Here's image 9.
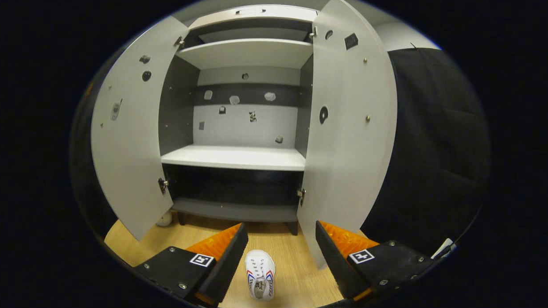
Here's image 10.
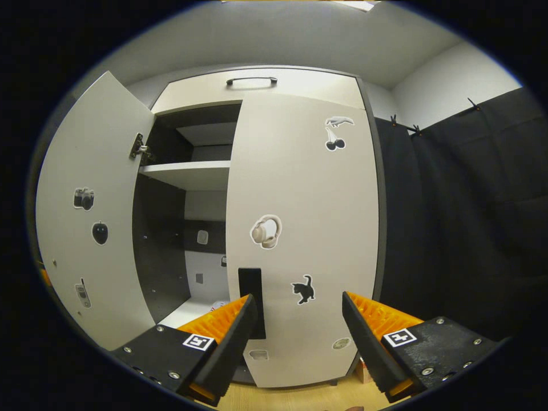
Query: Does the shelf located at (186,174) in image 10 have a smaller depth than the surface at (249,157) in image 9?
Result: Yes
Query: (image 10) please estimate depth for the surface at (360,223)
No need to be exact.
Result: 28 cm
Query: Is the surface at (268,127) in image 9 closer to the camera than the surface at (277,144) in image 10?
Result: No
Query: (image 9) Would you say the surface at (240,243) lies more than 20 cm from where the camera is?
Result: No
